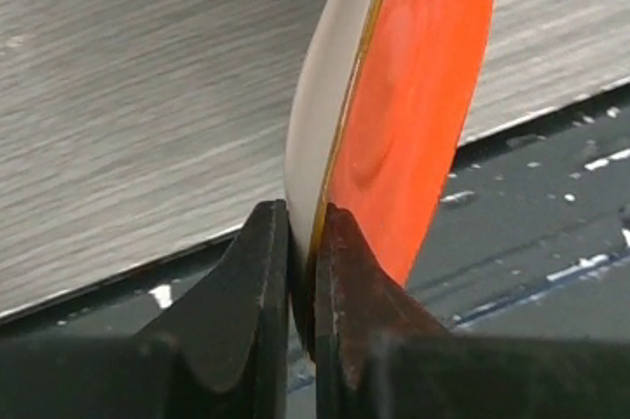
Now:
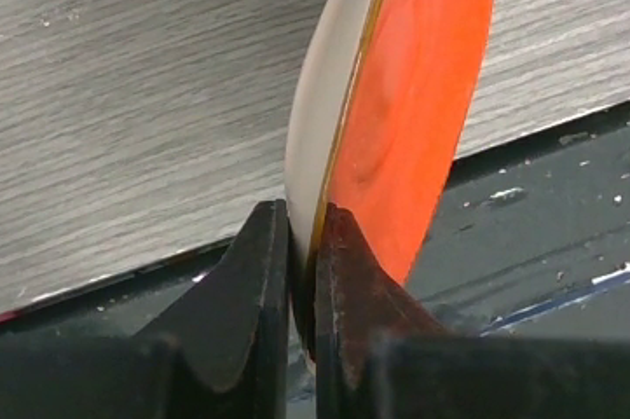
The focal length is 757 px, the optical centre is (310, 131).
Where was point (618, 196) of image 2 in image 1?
[570, 195]
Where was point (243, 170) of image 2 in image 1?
[192, 185]
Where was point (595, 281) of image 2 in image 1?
[551, 278]
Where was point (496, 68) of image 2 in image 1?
hidden
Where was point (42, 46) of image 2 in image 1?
out of view
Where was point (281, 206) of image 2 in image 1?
on the gripper
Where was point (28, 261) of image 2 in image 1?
out of view
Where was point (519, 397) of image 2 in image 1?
on the gripper
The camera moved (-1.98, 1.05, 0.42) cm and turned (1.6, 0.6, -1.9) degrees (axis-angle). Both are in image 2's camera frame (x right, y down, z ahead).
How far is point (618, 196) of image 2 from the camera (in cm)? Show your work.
Same point in image 1: (570, 195)
Lens distortion: small
Without the rotation = (570, 195) rotated by (-1.6, -0.6, 1.9) degrees = (559, 225)
Shift in x = 559 − 618 = -59 px
Pixels from centre = 559 − 310 = 249 px
Depth = (focal length × move right − pixels from centre × move ahead) / shift = (757 × (-1.98) − 249 × 0.42) / (-59) = (-1498.86 − 104.58) / (-59) = -1603.44 / (-59) = 27.2 cm
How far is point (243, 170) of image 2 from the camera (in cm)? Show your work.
Same point in image 1: (192, 185)
Lens distortion: small
Without the rotation = (192, 185) rotated by (-1.6, -0.6, 1.9) degrees = (181, 202)
Shift in x = 181 − 243 = -62 px
Pixels from centre = 181 − 310 = -129 px
Depth = (focal length × move right − pixels from centre × move ahead) / shift = (757 × (-1.98) − (-129) × 0.42) / (-62) = (-1498.86 − (-54.18)) / (-62) = -1444.68 / (-62) = 23.3 cm
